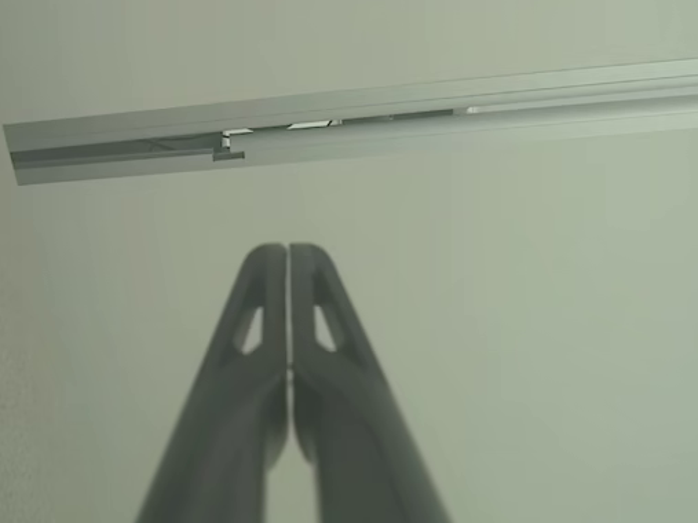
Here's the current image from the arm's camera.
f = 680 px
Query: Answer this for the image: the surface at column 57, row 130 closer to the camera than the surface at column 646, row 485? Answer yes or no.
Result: Yes
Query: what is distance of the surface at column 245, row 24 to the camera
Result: 66.1 cm
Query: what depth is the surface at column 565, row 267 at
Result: 83.3 cm
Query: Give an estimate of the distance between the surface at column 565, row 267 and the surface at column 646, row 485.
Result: 37.5 cm
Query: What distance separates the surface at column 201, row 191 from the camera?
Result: 73.7 cm
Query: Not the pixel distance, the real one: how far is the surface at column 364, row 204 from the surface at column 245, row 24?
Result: 23.8 cm
